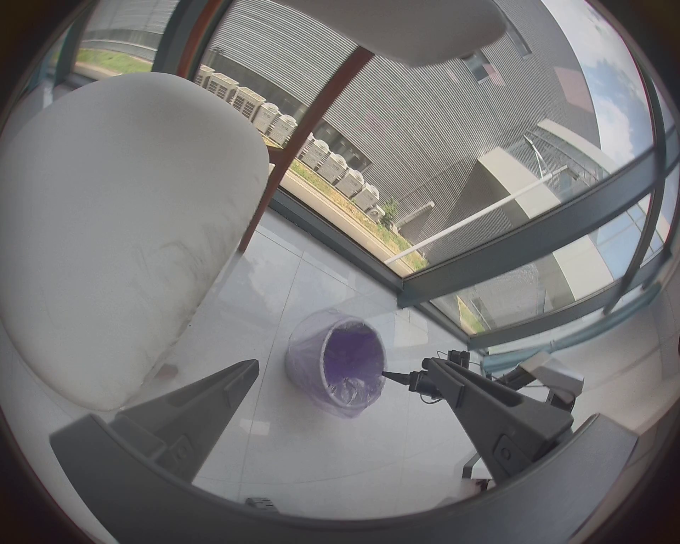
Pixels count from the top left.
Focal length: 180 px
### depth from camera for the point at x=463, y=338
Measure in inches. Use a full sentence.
The z-distance from the camera to the point at x=463, y=338 is 63.7 inches.

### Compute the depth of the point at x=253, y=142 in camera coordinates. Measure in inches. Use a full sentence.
The picture puts the point at x=253, y=142 at a depth of 7.2 inches.

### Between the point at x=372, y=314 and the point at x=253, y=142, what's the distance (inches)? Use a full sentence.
The point at x=372, y=314 and the point at x=253, y=142 sit about 32.3 inches from each other.

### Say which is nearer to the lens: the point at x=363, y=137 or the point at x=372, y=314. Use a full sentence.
Comparing how far the point at x=363, y=137 and the point at x=372, y=314 are from the camera, the nearer is the point at x=363, y=137.

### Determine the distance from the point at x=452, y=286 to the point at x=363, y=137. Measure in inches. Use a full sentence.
The actual distance between the point at x=452, y=286 and the point at x=363, y=137 is close to 29.1 inches.

